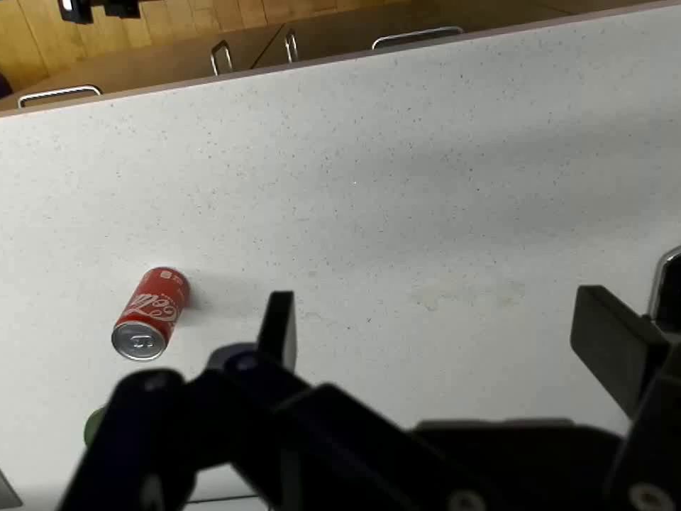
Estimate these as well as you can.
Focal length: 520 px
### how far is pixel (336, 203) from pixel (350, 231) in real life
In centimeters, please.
3.7cm

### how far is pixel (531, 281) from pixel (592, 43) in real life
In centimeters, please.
26.6cm

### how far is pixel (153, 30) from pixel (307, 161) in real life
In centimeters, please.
97.6cm

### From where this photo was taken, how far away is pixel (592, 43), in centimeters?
48.1cm

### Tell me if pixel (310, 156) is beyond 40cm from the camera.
yes

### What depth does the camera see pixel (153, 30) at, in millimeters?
1283mm

